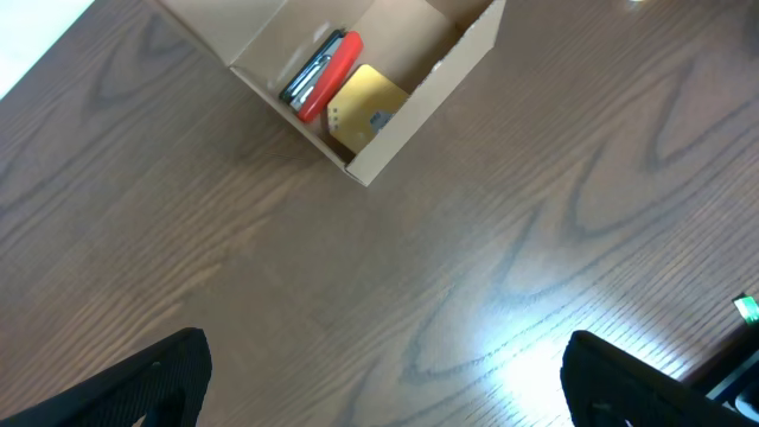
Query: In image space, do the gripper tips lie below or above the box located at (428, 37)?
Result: Below
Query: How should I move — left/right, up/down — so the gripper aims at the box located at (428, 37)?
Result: Right: 4.8 cm / up: 6.1 cm
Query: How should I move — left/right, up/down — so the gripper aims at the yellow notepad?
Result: Left: 1.2 cm / up: 0.5 cm
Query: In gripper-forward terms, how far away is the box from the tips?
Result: Approximately 36.8 cm
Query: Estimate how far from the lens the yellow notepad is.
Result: Approximately 38.9 cm
